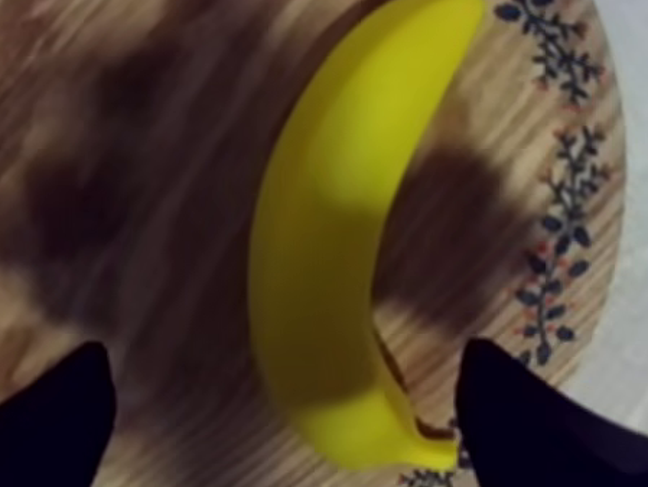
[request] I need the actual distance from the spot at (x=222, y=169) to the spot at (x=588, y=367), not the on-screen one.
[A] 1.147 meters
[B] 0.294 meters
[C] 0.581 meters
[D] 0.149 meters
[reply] D
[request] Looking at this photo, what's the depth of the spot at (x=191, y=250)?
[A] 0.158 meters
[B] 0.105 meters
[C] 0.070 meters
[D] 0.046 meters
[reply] A
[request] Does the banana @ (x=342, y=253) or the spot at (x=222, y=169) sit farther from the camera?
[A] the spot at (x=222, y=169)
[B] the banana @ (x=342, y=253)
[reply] A
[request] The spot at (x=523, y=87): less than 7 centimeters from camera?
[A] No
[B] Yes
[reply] A
